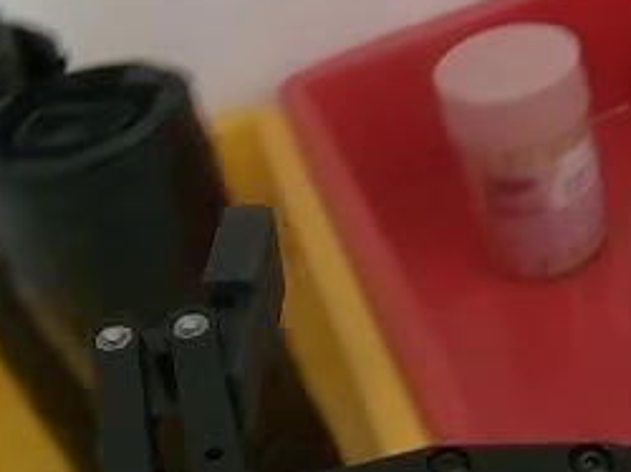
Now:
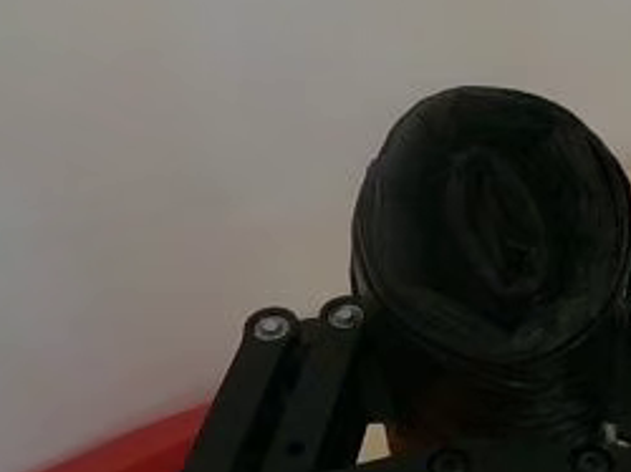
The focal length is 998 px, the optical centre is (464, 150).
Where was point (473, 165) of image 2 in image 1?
moved
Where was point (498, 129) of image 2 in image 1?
moved
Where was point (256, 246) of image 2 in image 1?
out of view
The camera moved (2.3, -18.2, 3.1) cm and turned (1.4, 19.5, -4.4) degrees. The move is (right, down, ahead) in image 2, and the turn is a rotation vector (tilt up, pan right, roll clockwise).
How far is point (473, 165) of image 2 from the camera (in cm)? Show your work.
Match in image 1: it moved, so can't triangulate
Estimated depth ~ 15.6 cm
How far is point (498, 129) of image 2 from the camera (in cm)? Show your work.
Match in image 1: it moved, so can't triangulate
Estimated depth ~ 15.8 cm
